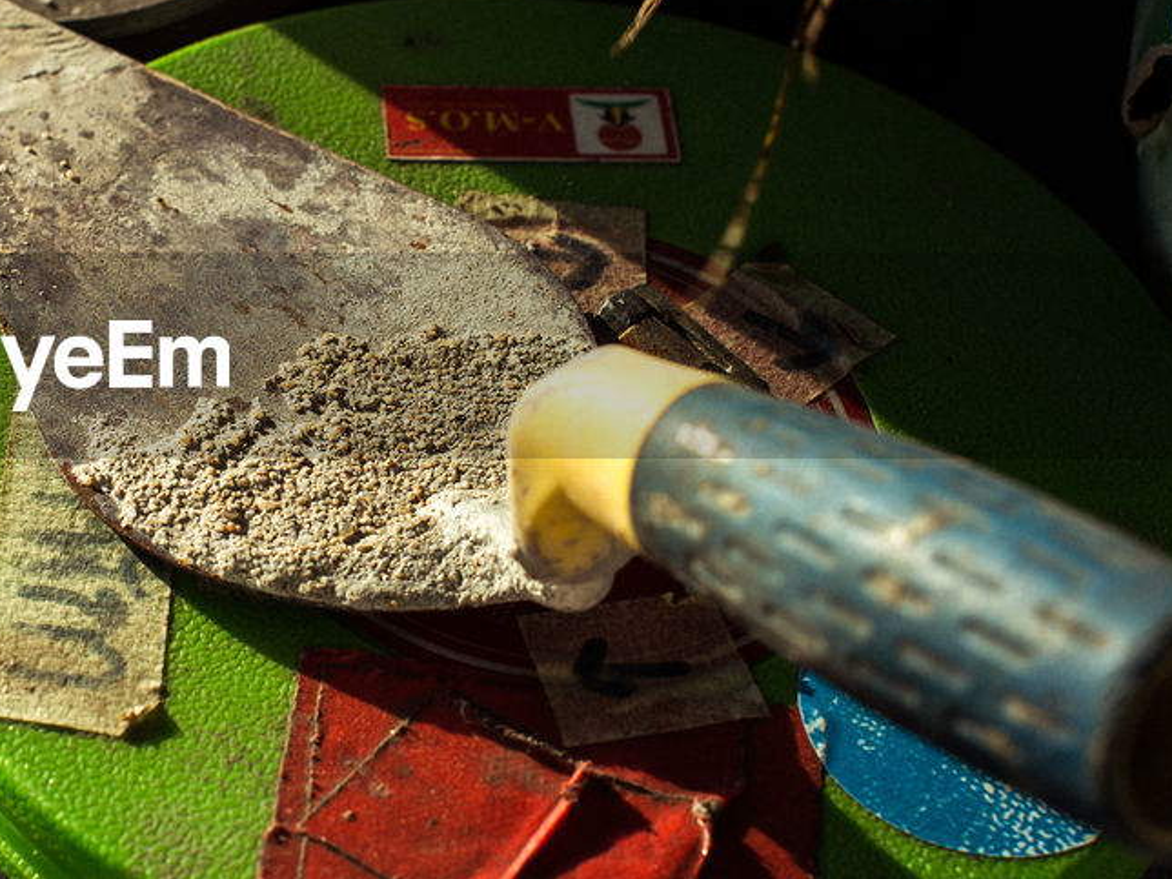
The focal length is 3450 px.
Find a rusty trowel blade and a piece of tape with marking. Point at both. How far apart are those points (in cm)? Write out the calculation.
Rusty trowel blade: pixel (190, 261), depth ≈ 69.3 cm
Piece of tape with marking: pixel (64, 606), depth ≈ 66.1 cm
Offset across the image ≈ 7.1 cm
Depth offset = 69.3 − 66.1 = 3.2 cm
Total distance = √(offset across the image² + depth offset²) = √(7.1² + 3.2²) = 7.8 cm
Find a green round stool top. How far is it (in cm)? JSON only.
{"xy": [233, 661], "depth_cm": 65.7}
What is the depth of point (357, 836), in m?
0.64
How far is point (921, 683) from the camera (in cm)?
52.5
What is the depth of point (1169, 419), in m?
0.70
